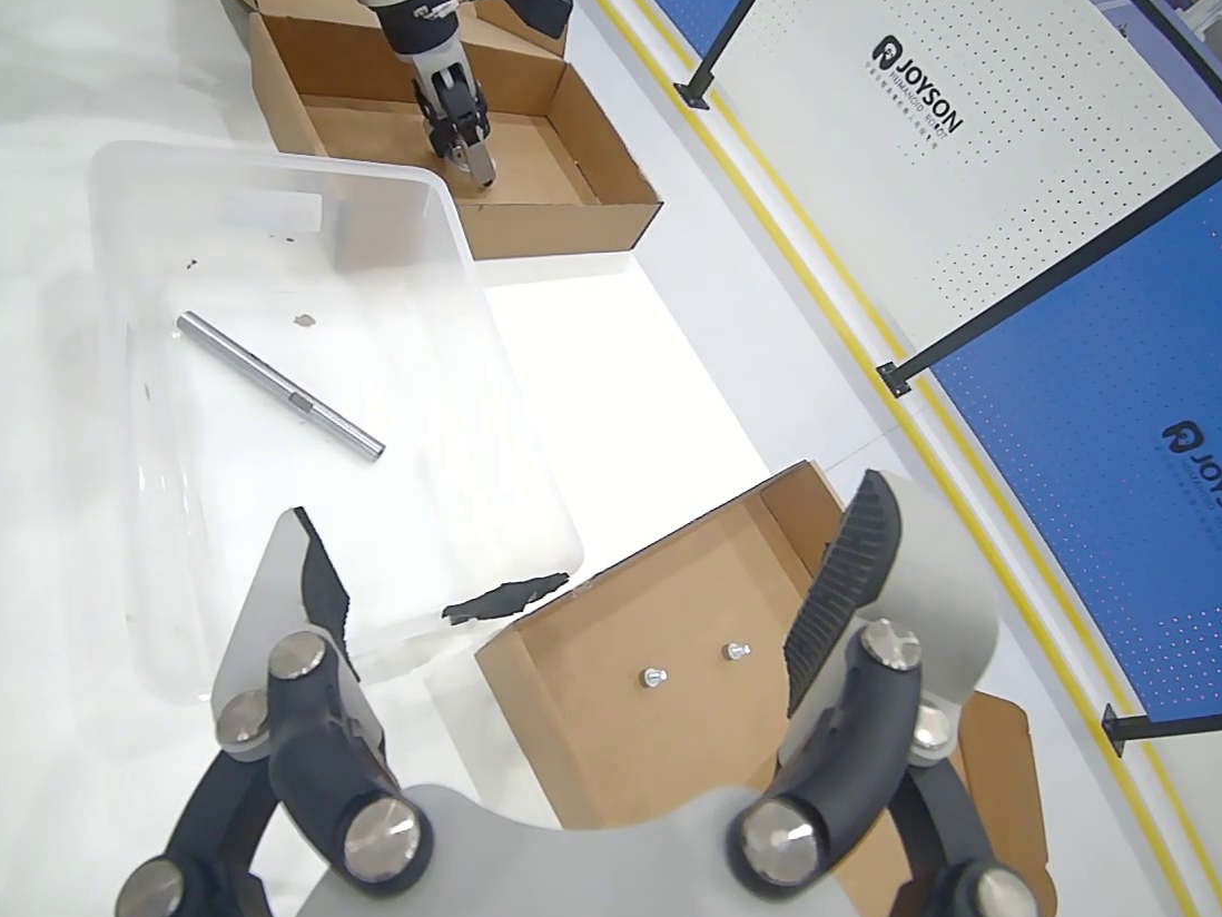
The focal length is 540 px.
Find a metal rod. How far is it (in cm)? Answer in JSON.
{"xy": [277, 384], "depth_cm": 34.5}
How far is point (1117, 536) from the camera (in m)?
1.47
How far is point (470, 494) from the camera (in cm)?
38.4
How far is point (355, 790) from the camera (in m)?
0.06
